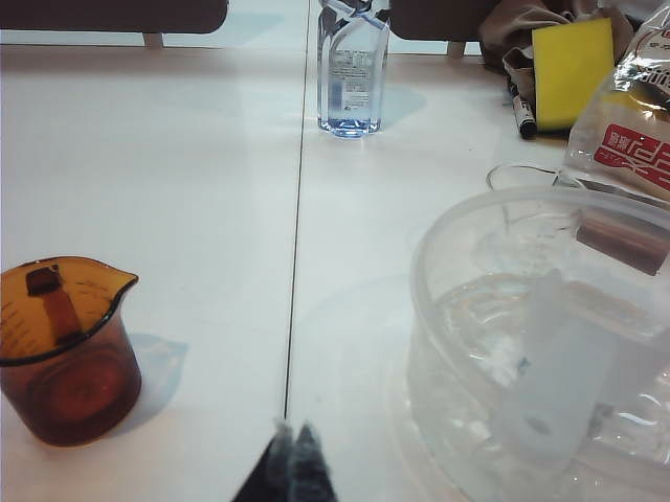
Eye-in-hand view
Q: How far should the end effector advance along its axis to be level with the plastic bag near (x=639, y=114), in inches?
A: 10.8
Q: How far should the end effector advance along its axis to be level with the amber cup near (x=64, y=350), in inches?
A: 2.4
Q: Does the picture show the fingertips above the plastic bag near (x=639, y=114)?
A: no
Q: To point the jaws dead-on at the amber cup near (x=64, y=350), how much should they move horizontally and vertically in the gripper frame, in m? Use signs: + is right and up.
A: -0.090, -0.037
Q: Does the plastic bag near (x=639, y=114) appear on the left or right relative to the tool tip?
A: right
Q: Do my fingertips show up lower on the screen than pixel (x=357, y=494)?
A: no
